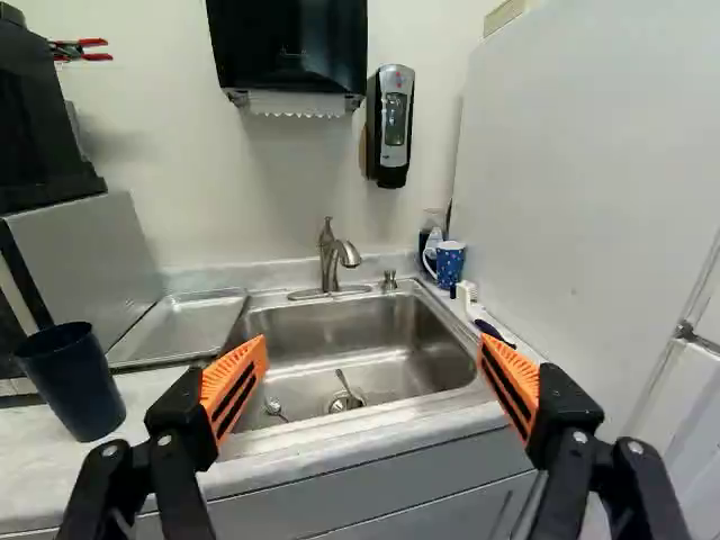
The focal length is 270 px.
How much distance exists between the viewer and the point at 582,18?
41.8 centimetres

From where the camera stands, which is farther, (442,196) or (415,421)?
(442,196)

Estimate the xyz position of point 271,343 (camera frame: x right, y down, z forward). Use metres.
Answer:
(-0.292, 0.185, 0.798)

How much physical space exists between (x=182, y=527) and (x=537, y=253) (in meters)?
0.651

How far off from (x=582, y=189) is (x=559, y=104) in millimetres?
168

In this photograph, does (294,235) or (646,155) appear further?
(294,235)

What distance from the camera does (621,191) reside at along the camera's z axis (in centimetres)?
39.6

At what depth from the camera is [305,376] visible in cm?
80.4

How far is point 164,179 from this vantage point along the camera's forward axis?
28.43 inches

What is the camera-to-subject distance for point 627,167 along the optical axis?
38.5cm

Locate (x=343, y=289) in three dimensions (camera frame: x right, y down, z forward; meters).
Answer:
(-0.085, 0.027, 0.866)

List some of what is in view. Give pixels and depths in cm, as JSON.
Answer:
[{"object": "shallow metal tray", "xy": [186, 326], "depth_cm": 68.6}, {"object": "paper towel dispenser", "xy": [289, 51], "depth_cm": 50.5}, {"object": "spotted blue mug", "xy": [449, 264], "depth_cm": 82.0}, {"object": "faucet", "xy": [329, 257], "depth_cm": 75.9}, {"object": "cup", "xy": [73, 381], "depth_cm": 35.7}, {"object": "sink", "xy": [350, 339], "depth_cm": 85.4}]

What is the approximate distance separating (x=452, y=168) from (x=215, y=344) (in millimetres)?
866

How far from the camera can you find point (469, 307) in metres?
0.729

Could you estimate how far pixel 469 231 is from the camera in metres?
0.803

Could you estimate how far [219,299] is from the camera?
809 mm

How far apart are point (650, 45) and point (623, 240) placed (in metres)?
0.262
